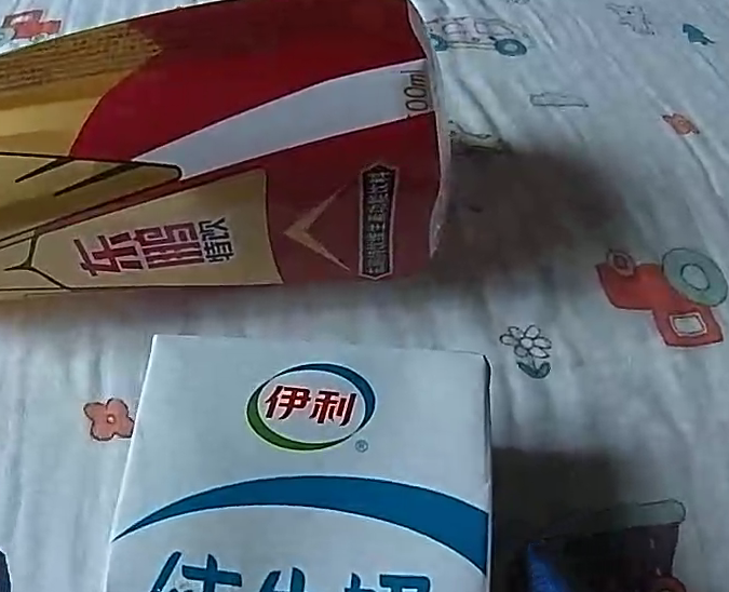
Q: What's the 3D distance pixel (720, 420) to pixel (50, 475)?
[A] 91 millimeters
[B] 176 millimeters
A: B
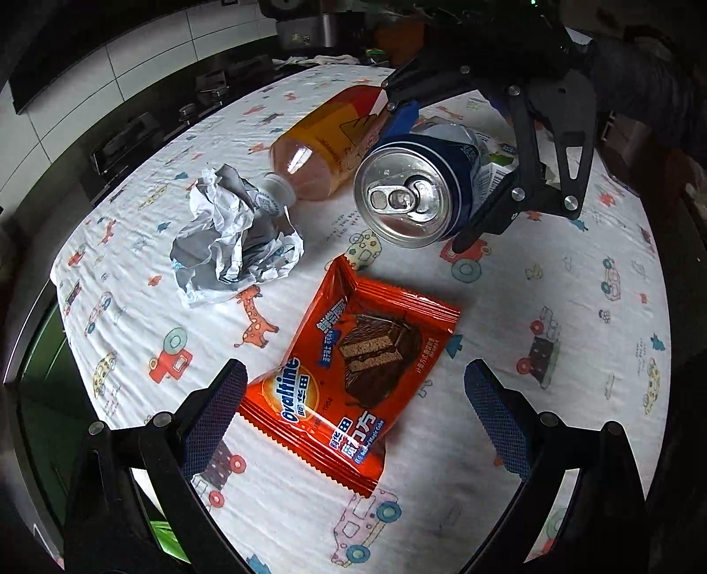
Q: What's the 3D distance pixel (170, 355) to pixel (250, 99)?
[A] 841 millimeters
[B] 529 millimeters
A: B
